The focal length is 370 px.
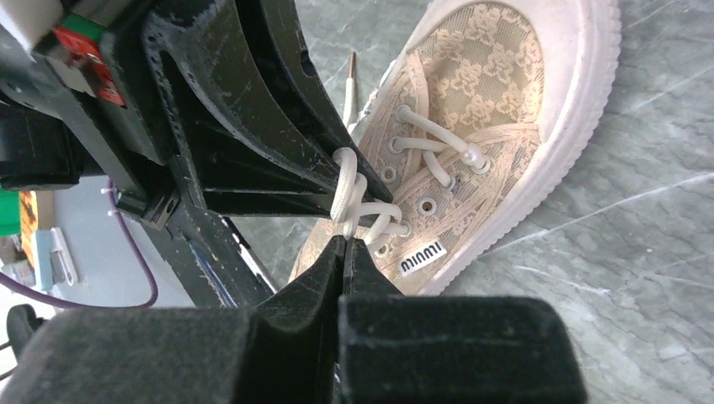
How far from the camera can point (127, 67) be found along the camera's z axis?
76mm

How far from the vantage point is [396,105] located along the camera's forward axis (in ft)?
0.597

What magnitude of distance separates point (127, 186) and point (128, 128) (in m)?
0.041

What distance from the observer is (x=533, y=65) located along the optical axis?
14.5 centimetres

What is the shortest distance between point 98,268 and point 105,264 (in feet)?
0.108

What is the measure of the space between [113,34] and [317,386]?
0.251ft

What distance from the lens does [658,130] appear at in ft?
0.538

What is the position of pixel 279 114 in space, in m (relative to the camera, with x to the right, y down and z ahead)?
(-0.027, -0.028, 0.117)

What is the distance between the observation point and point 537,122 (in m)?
0.150

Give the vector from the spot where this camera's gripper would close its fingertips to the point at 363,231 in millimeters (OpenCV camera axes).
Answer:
(6, -3, 29)

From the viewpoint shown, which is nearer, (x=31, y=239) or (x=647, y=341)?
(x=647, y=341)

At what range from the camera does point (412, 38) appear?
0.176 m

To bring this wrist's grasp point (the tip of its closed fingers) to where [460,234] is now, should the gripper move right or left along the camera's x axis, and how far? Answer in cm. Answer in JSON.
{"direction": "right", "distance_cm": 5.1}

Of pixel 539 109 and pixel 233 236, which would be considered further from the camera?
pixel 233 236

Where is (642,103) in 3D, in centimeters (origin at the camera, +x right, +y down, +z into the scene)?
(12.8, -4.5, 16.6)

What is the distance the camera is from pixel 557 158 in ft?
0.523

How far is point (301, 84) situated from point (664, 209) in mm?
171

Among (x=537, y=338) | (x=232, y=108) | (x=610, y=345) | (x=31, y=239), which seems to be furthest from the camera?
(x=31, y=239)

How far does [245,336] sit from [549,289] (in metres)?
0.203

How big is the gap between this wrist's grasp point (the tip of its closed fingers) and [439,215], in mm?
49

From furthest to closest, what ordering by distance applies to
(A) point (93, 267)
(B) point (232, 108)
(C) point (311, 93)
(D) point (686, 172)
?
1. (A) point (93, 267)
2. (D) point (686, 172)
3. (C) point (311, 93)
4. (B) point (232, 108)

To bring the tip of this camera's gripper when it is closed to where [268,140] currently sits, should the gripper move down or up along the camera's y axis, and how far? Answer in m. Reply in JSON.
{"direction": "up", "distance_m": 0.037}

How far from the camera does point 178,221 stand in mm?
402

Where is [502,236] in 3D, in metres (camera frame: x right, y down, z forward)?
(0.076, 0.020, 0.200)

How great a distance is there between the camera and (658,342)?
0.572ft

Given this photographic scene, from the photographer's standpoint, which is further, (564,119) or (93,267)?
(93,267)

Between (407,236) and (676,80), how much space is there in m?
0.136
